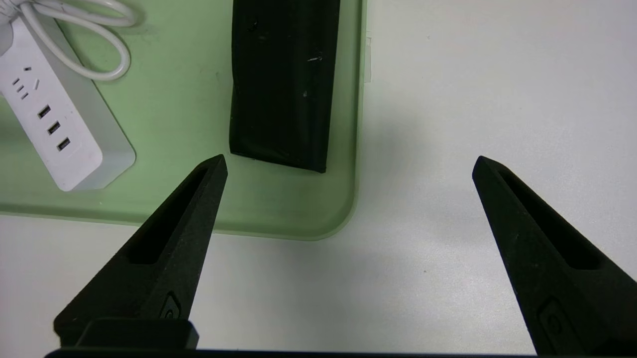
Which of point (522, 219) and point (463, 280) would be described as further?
point (463, 280)

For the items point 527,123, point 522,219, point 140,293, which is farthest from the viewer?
point 527,123

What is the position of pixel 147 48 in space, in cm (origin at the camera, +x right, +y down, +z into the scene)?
(-13.5, -10.3, 24.8)

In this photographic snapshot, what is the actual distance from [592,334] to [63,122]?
29.8cm

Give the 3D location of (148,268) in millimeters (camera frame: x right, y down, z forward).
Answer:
(-38, 19, 70)

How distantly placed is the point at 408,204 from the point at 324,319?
0.105m

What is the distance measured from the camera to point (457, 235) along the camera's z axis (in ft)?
0.711

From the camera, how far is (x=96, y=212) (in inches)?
10.47

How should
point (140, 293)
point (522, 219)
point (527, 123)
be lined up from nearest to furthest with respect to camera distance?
point (140, 293) < point (522, 219) < point (527, 123)

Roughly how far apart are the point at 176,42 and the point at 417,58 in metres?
0.178

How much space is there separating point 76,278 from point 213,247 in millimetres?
134

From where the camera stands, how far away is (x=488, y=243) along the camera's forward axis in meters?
0.213

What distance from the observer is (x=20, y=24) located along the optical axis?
0.230 meters

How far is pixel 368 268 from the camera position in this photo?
0.752ft

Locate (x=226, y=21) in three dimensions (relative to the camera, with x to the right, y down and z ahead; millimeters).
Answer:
(-70, -118, 236)

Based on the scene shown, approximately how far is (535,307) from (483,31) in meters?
0.188

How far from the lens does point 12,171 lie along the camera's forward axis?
279mm

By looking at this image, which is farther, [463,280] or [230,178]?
[230,178]

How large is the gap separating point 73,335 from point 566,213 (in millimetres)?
249

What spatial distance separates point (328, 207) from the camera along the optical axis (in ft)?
0.755

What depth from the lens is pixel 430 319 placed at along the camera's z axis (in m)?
0.223

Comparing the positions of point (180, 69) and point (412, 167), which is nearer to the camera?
point (412, 167)

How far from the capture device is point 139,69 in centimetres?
25.1
